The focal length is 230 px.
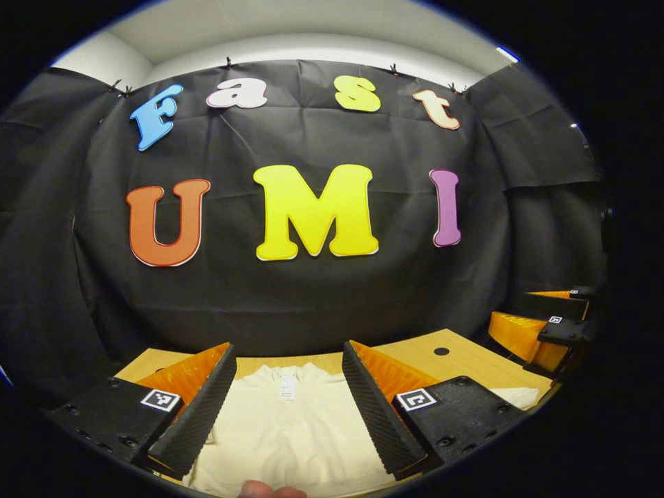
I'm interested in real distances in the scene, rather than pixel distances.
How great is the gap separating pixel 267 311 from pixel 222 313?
0.13 m

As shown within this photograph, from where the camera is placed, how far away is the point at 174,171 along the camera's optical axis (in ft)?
1.70

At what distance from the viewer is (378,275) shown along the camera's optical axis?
629mm

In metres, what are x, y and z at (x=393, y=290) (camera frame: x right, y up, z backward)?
(0.191, -0.141, -0.646)

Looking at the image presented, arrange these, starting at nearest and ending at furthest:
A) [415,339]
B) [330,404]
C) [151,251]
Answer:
1. [330,404]
2. [151,251]
3. [415,339]

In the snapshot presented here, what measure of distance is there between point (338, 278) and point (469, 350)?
0.50 m

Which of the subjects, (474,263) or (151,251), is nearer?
(151,251)

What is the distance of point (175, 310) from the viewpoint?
51.6 centimetres

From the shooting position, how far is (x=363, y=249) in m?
0.61

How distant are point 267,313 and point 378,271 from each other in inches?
13.50

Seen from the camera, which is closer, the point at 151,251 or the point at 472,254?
the point at 151,251

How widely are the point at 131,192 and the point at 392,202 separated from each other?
33.42 inches

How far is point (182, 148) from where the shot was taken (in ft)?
1.71

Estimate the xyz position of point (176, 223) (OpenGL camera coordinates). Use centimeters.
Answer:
(-44.6, 9.1, -52.5)

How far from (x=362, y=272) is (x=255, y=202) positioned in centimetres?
36.6

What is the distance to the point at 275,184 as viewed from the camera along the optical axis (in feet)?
1.84

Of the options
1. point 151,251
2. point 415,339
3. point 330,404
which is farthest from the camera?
point 415,339

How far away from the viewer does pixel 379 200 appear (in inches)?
24.61

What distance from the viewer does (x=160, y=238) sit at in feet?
1.68

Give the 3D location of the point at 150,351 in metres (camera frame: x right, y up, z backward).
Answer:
(-0.574, -0.384, -0.464)

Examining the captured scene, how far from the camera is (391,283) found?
642 mm

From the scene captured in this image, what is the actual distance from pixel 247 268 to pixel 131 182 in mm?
545
